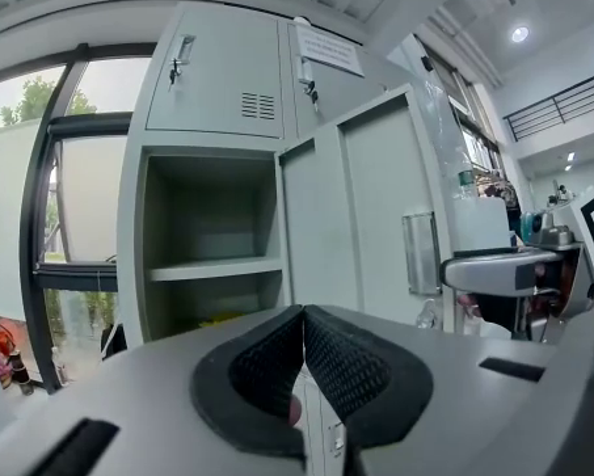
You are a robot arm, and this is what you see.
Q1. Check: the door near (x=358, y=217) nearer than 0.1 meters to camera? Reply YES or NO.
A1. NO

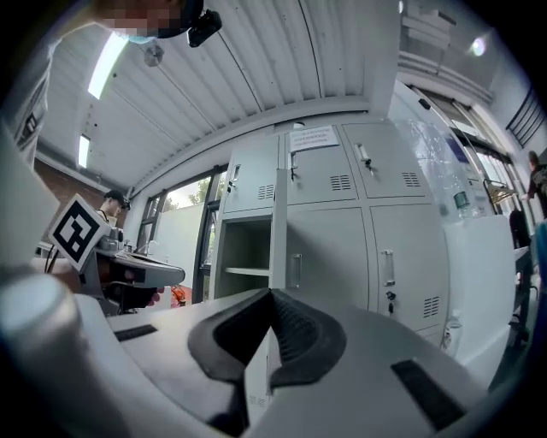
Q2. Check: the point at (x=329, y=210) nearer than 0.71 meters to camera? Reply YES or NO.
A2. YES

